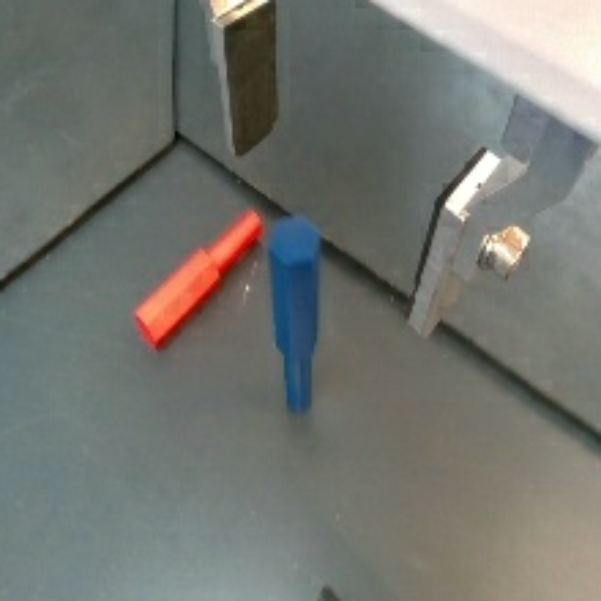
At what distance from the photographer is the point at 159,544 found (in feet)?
0.717

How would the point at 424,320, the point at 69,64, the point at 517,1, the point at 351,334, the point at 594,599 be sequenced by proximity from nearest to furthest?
1. the point at 517,1
2. the point at 424,320
3. the point at 594,599
4. the point at 351,334
5. the point at 69,64

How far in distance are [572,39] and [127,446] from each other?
0.813 feet

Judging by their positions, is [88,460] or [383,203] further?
[383,203]

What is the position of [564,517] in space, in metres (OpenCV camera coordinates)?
(0.137, 0.085, 0.221)

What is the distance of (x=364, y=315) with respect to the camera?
289 mm

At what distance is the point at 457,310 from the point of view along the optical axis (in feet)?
0.884

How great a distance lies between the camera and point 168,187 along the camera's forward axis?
358mm

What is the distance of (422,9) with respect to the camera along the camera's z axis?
75mm

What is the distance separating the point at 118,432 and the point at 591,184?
0.953 ft

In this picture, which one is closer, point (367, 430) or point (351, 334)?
point (367, 430)

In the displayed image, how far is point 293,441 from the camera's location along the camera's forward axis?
24.5 centimetres

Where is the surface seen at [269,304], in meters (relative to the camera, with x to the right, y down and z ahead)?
(-0.021, 0.002, 0.295)

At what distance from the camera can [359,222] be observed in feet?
0.992

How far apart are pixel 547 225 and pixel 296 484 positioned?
0.183 meters

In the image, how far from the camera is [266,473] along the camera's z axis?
236 millimetres

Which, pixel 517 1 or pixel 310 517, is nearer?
pixel 517 1

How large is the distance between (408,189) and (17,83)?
0.288 metres

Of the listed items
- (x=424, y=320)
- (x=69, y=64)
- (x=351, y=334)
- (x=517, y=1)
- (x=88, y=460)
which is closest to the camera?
(x=517, y=1)

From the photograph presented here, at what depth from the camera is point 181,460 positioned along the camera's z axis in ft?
0.790

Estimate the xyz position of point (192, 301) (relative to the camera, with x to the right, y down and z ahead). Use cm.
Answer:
(-7.1, 0.1, 28.2)

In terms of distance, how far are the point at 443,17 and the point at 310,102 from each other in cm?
26.0

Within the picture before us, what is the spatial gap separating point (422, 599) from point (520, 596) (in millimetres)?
47
